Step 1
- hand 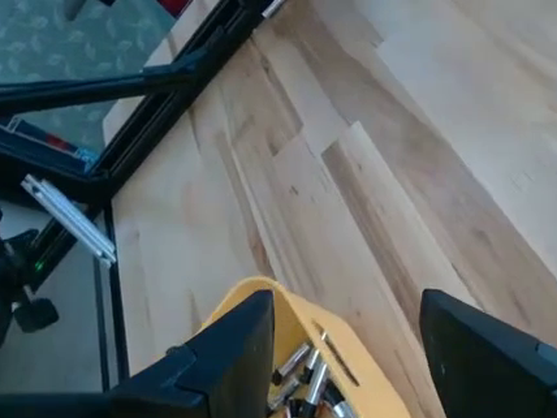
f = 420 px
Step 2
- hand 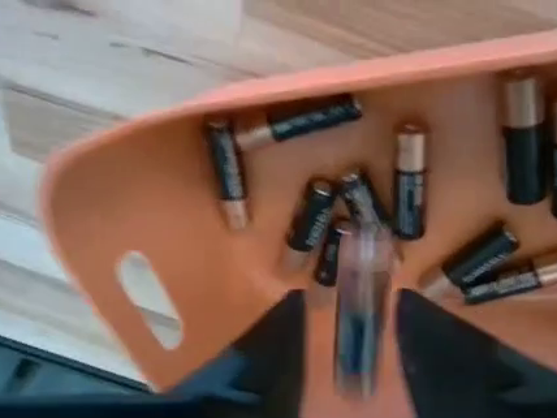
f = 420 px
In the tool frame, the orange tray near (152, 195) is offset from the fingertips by 7.1 centimeters left, 1.4 centimeters up and 5.8 centimeters forward.
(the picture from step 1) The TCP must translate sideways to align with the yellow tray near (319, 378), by 0.6 centimeters left.
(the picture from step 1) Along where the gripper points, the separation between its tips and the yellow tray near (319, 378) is 13.7 centimeters.
